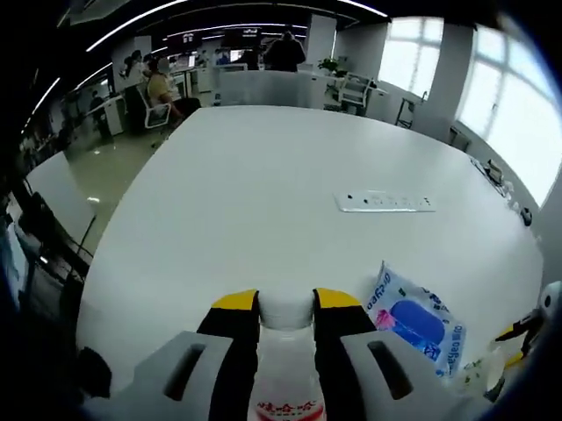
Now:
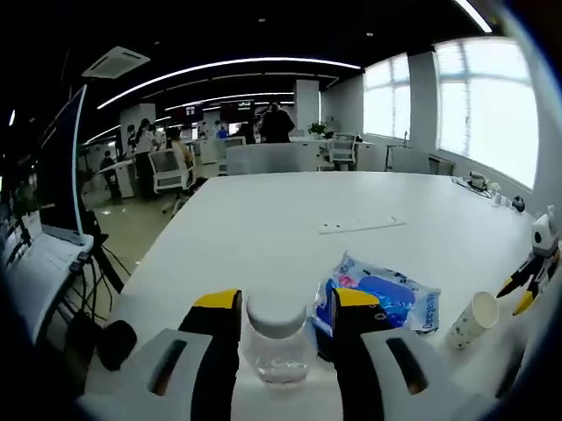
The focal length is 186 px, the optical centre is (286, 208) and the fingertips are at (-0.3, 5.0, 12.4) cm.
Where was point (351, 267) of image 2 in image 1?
[387, 284]
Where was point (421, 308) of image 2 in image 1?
[446, 347]
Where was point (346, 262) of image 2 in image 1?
[383, 278]
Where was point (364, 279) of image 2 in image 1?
[398, 303]
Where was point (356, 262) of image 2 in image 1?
[393, 277]
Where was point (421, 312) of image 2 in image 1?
[445, 353]
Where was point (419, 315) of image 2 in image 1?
[443, 356]
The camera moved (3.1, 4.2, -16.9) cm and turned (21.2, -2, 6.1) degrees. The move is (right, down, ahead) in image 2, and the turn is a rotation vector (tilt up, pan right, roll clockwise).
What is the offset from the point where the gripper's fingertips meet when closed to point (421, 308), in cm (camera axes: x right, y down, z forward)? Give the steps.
Same point in image 1: (446, 347)
Lens distortion: too large to triangulate
Estimated depth ~ 21.3 cm
Right of the camera ~ 22.2 cm
Down from the camera ~ 16.5 cm
From the fingertips = (right, down, depth) - fingertips = (22.2, 16.5, 21.3) - (-0.3, 5.0, 12.4) = (22.5, 11.5, 8.9) cm
If I closed now, would that point be between the fingertips? no
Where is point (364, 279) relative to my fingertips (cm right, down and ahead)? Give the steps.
Same point in image 1: (398, 303)
Lens distortion: too large to triangulate
Estimated depth ~ 29.5 cm
Right of the camera ~ 14.0 cm
Down from the camera ~ 12.7 cm
From the fingertips = (right, down, depth) - fingertips = (14.0, 12.7, 29.5) - (-0.3, 5.0, 12.4) = (14.3, 7.7, 17.1) cm
If I closed now, would that point be between the fingertips? no
